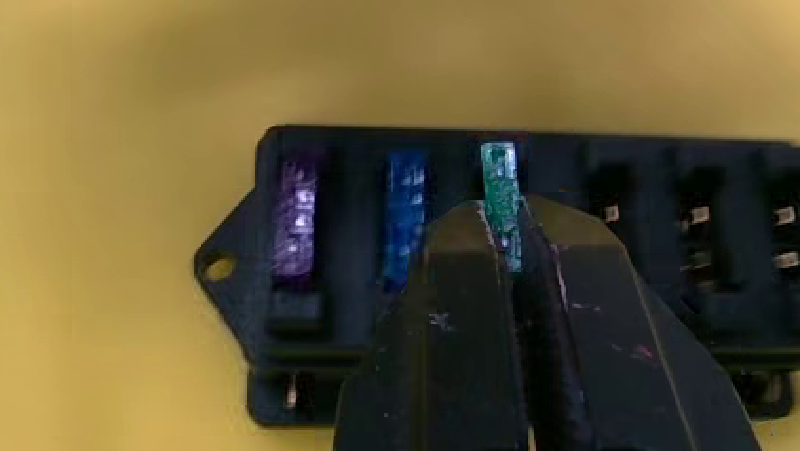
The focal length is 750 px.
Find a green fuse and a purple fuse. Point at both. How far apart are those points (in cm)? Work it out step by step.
Green fuse: at (498, 156), depth ≈ 11.0 cm
Purple fuse: at (299, 170), depth ≈ 11.4 cm
Offset in the image plane ≈ 3.0 cm
Depth offset = 11.4 − 11.0 = 0.4 cm
Straight-line distance = √(offset in the image plane² + depth offset²) = √(3.0² + 0.4²) = 3.0 cm
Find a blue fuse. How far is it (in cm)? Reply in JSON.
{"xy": [405, 166], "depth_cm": 11.7}
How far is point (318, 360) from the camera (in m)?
0.108
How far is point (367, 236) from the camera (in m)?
0.114
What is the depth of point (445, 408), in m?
0.060
